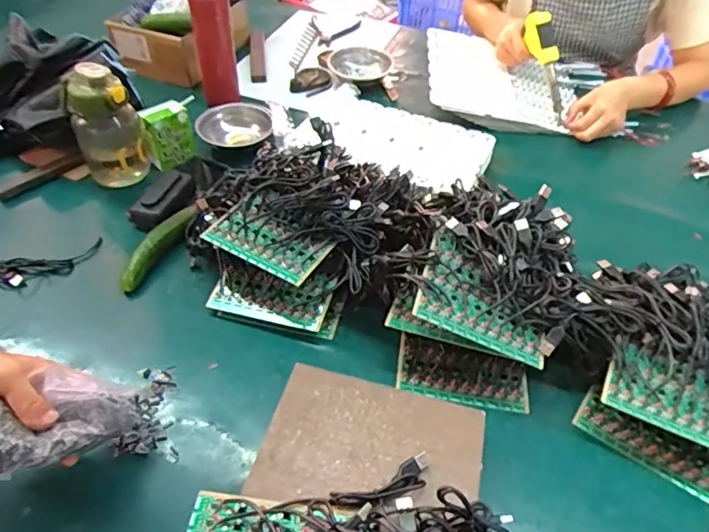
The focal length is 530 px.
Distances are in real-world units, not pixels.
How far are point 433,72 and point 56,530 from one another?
2.990 ft

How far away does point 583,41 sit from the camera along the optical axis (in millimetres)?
1092

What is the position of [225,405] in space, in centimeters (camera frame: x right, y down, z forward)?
(-13.4, 14.5, 55.6)

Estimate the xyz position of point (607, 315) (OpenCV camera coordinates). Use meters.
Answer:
(0.268, 0.053, 0.567)

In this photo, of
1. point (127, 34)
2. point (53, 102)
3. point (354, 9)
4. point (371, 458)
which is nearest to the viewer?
point (371, 458)

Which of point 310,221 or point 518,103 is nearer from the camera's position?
point 310,221

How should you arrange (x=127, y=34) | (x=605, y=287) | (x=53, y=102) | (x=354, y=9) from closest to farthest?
(x=605, y=287), (x=53, y=102), (x=127, y=34), (x=354, y=9)

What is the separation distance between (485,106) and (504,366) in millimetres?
556

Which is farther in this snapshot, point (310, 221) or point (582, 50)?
point (582, 50)

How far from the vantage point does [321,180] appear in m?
0.64

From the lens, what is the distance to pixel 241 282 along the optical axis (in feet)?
2.14

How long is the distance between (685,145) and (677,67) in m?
0.19

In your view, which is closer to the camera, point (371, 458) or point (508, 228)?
point (371, 458)

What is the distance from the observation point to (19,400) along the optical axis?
432 millimetres

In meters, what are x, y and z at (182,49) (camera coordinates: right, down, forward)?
(-0.316, -0.397, 0.979)

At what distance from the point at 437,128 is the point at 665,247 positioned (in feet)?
1.30

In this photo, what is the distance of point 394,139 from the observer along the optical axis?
86.6 cm

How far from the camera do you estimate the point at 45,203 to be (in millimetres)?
798

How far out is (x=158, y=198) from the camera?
2.422ft

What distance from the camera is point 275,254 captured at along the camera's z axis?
62.0cm

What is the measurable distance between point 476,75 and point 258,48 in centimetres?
46.8

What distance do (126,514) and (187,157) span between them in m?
0.55

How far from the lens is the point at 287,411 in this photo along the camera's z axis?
521 mm
